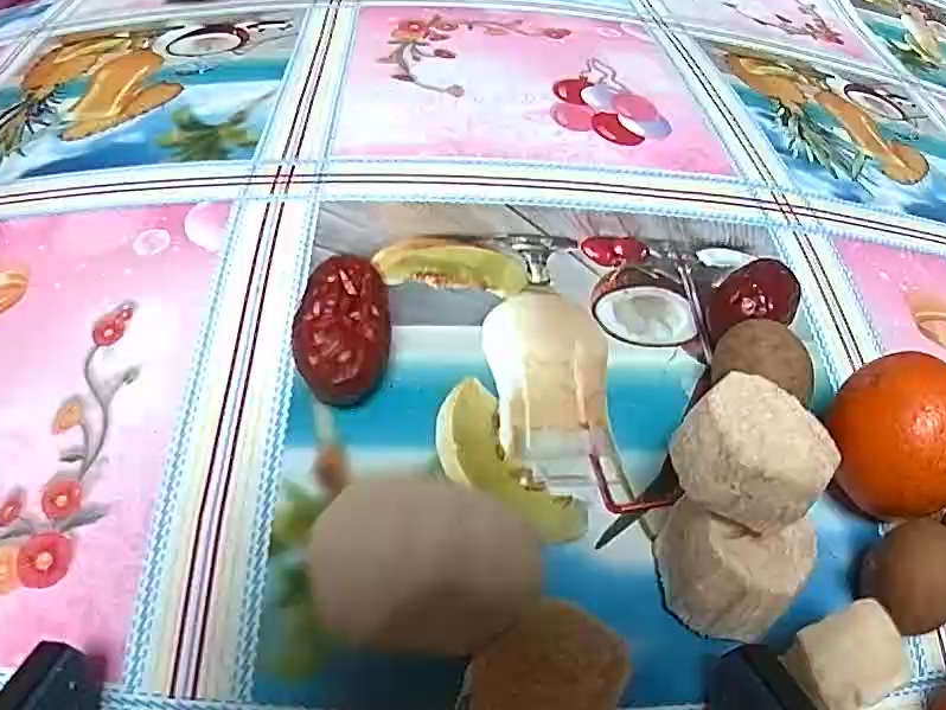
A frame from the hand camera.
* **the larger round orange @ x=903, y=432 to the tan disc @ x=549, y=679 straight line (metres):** 0.079
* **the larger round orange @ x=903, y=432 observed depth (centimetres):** 10.9
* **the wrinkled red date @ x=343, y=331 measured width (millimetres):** 19
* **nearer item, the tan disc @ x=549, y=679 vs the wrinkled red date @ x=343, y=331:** tan disc
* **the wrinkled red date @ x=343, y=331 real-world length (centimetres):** 3.1
